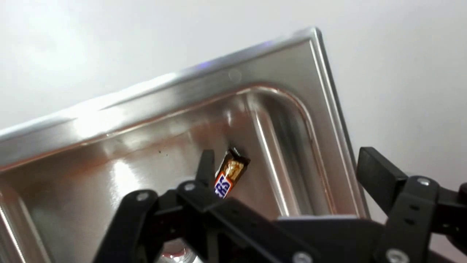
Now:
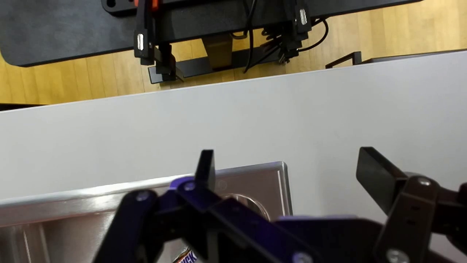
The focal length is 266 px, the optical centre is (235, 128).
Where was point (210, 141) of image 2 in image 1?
[205, 17]
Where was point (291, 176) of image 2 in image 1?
[328, 48]
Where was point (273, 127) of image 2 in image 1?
out of view
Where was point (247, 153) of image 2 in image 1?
[261, 24]
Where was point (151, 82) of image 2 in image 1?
hidden
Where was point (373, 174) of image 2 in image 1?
on the gripper
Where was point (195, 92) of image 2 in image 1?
out of view
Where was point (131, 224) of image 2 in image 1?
on the gripper
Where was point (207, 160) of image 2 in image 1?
on the gripper
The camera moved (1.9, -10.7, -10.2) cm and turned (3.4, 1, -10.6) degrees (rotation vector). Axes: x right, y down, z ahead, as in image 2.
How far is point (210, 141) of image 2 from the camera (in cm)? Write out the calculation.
In image 1: (205, 17)
Lens distortion: small
Without the rotation = (205, 17) rotated by (-3.4, -1, 10.6) degrees = (220, 31)
Shift in y = 31 - 141 = -110 px
Pixels from centre = 31 - 128 = -97 px
Depth = (focal length * move down - pixels from centre * move ahead) / shift = (266 * (-10.7) - (-97) * (-10.2)) / (-110) = (-2846.2 - 989.4) / (-110) = -3835.6 / (-110) = 34.9 cm
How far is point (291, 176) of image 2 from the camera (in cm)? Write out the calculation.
In image 1: (328, 48)
Lens distortion: small
Without the rotation = (328, 48) rotated by (-3.4, -1, 10.6) degrees = (333, 83)
Shift in y = 83 - 176 = -93 px
Pixels from centre = 83 - 128 = -45 px
Depth = (focal length * move down - pixels from centre * move ahead) / shift = (266 * (-10.7) - (-45) * (-10.2)) / (-93) = (-2846.2 - 459) / (-93) = -3305.2 / (-93) = 35.5 cm
